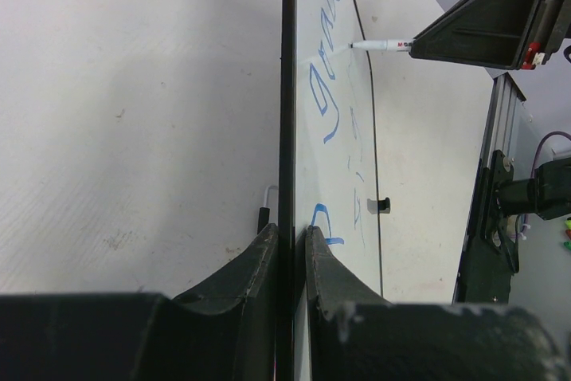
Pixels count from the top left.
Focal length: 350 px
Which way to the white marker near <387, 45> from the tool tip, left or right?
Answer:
right
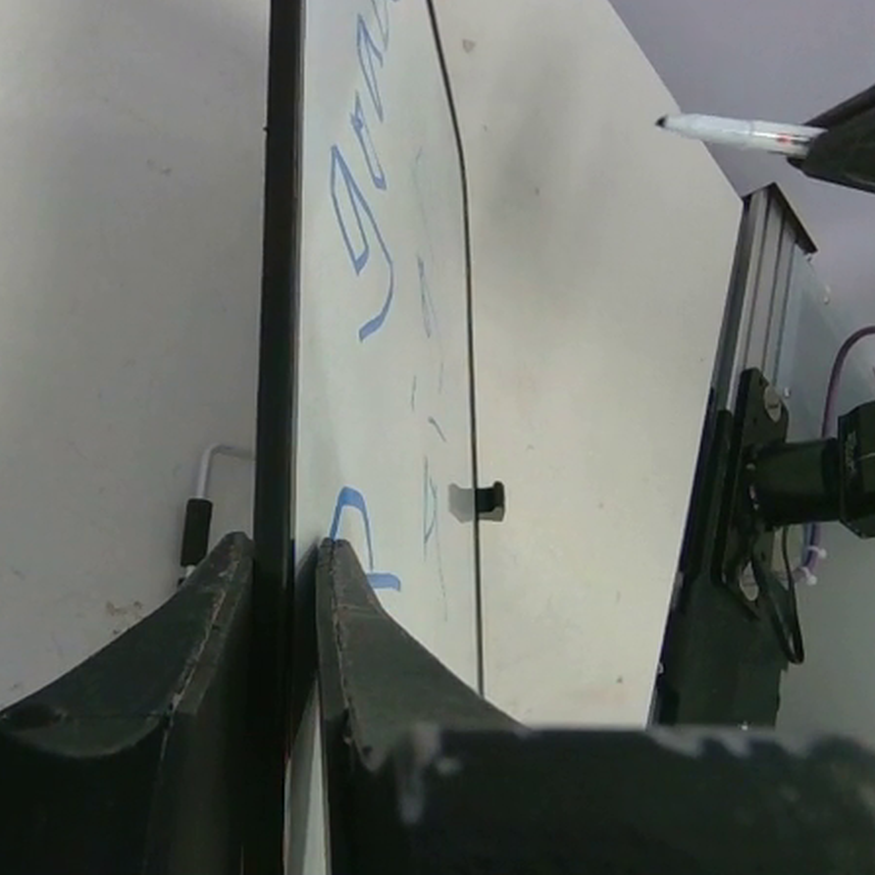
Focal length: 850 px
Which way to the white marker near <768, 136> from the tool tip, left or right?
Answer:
right
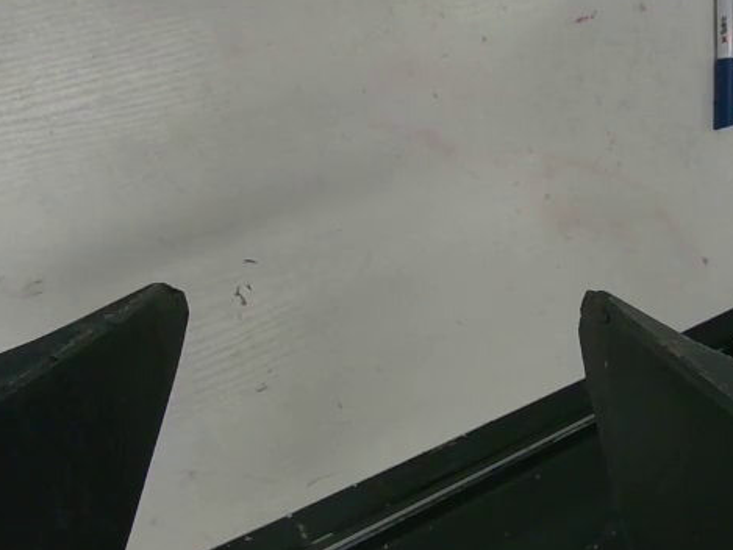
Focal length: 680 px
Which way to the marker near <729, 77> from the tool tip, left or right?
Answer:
right
